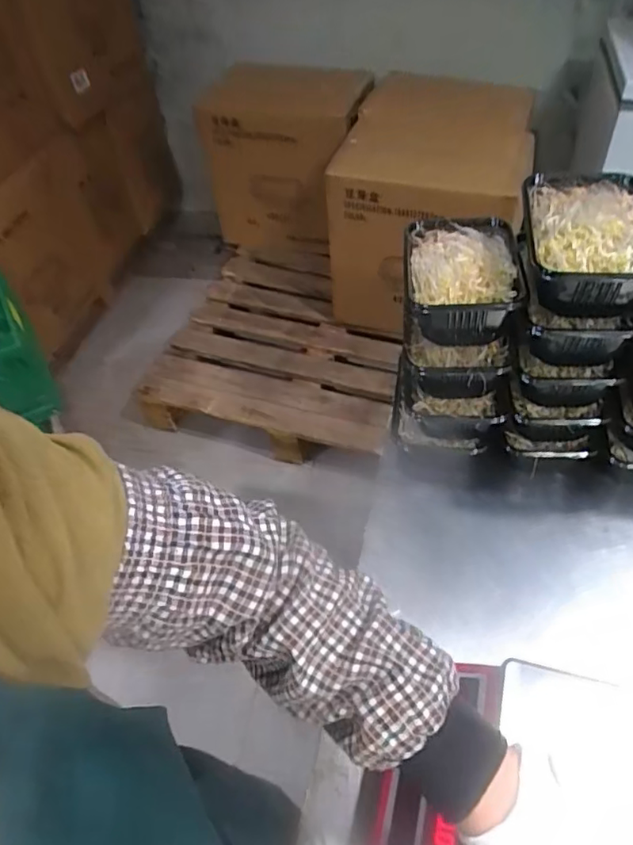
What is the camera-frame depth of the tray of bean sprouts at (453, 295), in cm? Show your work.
Edges: (461, 220), (461, 346)
Real size across the view ≈ 13.7 cm
Apparent size = 346 − 220 = 126 px
Focal length ≈ 570 px
Depth = focal length × real size / apparent size = 570 × 13.7 / 126 = 62.0 cm
